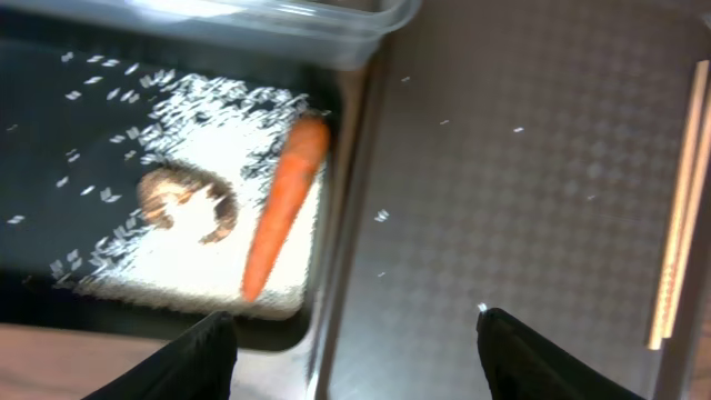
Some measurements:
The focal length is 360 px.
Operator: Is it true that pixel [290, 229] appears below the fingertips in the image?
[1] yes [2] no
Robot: 2
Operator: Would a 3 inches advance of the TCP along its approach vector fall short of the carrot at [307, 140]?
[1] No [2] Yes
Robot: 2
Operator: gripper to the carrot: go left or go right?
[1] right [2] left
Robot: 2
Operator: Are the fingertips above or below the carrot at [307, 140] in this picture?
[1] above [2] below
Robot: 2
